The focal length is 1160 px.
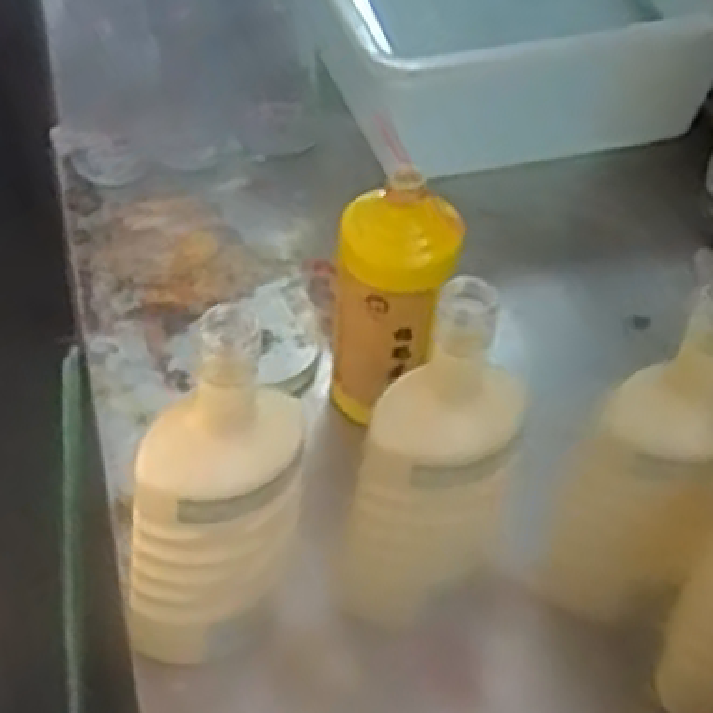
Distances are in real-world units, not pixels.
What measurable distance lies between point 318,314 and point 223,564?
0.316 m

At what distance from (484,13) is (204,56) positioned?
1.111ft

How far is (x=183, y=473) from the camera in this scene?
1.967 feet

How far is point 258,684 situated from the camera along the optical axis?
721 mm

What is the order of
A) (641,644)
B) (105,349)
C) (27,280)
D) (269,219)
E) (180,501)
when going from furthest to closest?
(27,280) → (269,219) → (105,349) → (641,644) → (180,501)

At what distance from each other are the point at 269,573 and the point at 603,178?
1.850 feet

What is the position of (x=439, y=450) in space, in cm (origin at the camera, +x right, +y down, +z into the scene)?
(4.5, 5.1, 63.1)

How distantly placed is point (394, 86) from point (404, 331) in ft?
0.865

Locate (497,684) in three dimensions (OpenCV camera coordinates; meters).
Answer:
(0.089, 0.208, 0.736)

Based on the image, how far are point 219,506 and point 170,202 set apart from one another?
46.7cm

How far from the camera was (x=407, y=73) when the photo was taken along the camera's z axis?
36.70 inches

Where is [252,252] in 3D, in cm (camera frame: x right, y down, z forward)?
(-8.8, -8.8, 98.2)

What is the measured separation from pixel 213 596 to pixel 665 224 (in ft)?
1.841

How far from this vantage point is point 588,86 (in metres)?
1.024

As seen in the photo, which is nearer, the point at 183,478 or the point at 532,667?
the point at 183,478

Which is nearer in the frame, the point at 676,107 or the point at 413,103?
the point at 413,103

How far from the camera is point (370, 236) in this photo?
0.749 metres

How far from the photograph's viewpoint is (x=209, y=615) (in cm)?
67.9

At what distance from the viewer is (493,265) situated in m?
1.002

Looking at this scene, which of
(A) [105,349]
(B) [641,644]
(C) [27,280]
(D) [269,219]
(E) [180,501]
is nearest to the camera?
(E) [180,501]

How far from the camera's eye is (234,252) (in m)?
0.979

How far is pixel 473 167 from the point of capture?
1.051 metres

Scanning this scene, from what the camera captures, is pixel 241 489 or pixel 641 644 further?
pixel 641 644
